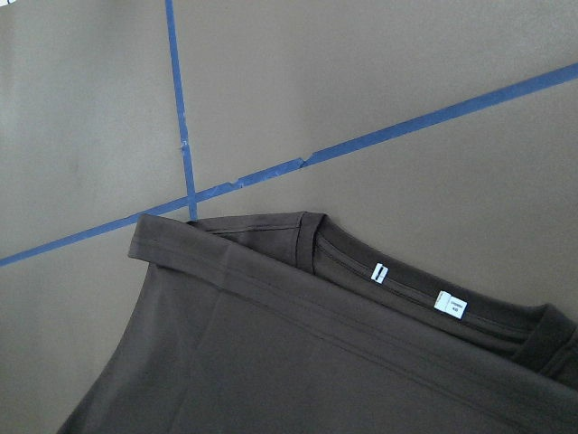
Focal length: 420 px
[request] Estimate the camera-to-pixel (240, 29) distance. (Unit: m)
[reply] From where the picture was taken, pixel (240, 29) is about 0.416 m away.
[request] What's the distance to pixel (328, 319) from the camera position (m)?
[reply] Measured from the camera, pixel (328, 319) is 0.330 m away.
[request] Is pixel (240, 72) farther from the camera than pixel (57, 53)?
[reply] No
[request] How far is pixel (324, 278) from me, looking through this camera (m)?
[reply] From where the picture was taken, pixel (324, 278) is about 0.337 m away.
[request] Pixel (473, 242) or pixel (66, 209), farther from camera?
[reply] Between pixel (66, 209) and pixel (473, 242), the one that lies farther from the camera is pixel (66, 209).
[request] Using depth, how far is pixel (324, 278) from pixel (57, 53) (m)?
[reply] Straight-line distance, pixel (324, 278) to pixel (57, 53): 0.500 m.
